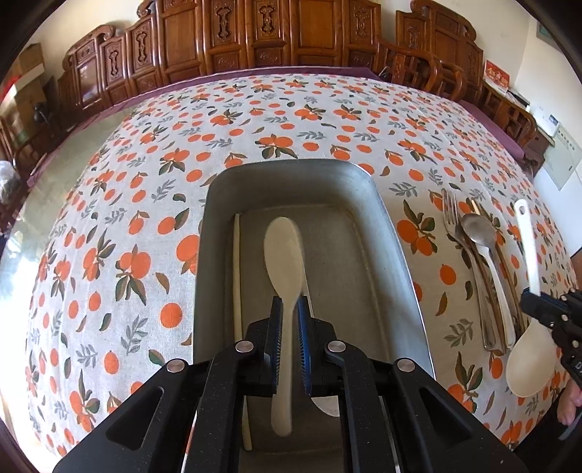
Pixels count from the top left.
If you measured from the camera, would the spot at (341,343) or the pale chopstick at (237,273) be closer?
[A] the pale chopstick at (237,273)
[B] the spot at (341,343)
[B] the spot at (341,343)
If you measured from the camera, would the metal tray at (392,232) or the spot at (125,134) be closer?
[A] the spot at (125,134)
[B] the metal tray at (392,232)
[B] the metal tray at (392,232)
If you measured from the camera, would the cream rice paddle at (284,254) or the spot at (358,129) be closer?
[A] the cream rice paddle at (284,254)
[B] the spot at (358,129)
[A] the cream rice paddle at (284,254)
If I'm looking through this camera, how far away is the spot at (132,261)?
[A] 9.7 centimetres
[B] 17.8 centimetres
[B] 17.8 centimetres
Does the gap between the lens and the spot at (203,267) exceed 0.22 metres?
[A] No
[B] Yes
[A] No
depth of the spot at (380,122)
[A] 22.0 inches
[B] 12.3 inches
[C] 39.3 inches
[B] 12.3 inches
